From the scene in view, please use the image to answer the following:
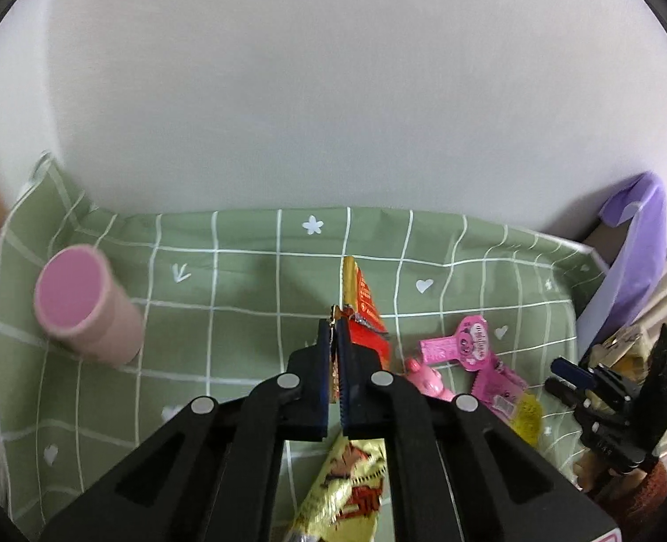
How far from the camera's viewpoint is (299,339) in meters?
0.19

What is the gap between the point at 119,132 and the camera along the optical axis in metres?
0.11

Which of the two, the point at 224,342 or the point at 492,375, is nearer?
the point at 224,342

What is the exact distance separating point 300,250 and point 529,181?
0.22 meters

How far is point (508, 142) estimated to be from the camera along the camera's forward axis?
155mm

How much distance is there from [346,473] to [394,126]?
210 millimetres

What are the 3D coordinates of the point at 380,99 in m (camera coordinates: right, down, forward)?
(0.026, -0.095, 0.128)

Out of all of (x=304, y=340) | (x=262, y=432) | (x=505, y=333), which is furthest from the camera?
(x=505, y=333)

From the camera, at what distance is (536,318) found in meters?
0.24

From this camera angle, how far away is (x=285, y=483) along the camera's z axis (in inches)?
5.21

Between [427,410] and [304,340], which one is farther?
[304,340]

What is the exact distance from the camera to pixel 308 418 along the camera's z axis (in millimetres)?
70

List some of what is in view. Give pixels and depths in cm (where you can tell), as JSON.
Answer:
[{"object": "white wall", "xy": [333, 113], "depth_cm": 13.3}, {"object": "green checked tablecloth", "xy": [244, 290], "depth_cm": 19.4}, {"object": "pink cup", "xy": [85, 307]}, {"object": "red snack wrapper", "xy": [366, 316], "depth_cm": 14.9}]

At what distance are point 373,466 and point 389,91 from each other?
21.9 cm

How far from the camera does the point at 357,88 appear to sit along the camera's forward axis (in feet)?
0.40

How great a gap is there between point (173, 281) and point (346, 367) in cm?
14.9

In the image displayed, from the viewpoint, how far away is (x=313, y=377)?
8.7cm

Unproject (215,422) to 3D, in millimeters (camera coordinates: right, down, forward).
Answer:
(-34, 44, 64)
